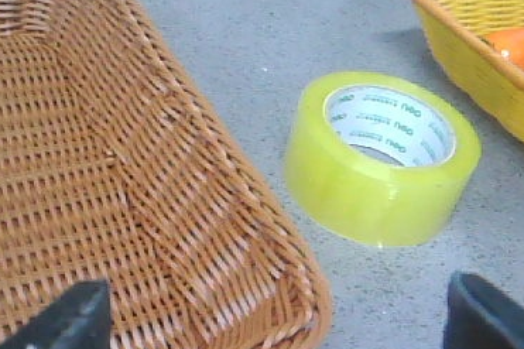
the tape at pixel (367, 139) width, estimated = 4.0 in
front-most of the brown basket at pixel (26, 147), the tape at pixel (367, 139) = The brown basket
